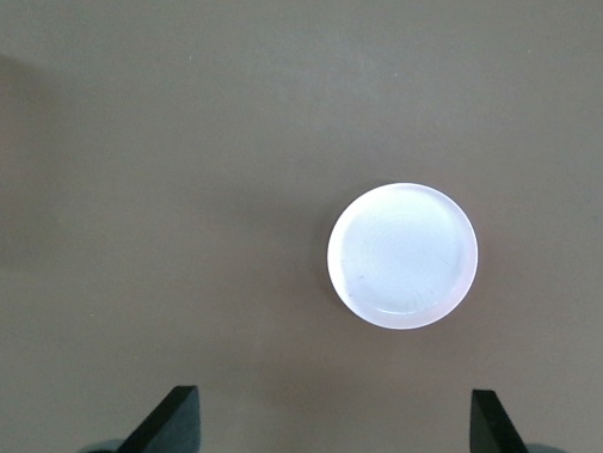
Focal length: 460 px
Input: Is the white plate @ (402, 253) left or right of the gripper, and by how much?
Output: About 0.057 m right, I think.
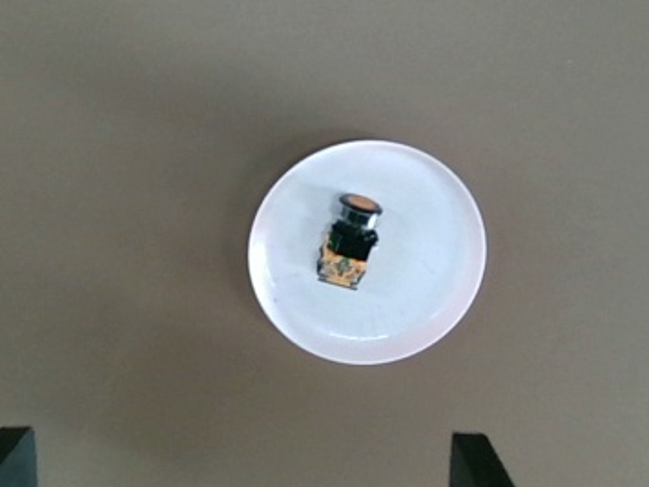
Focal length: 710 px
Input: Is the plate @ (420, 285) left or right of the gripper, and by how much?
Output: About 0.116 m right, I think.
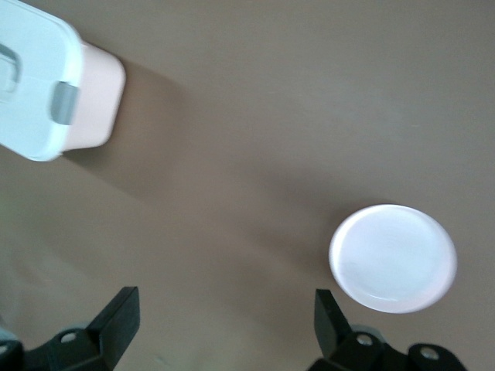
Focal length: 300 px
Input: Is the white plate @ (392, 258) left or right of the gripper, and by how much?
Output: About 0.255 m right, I think.
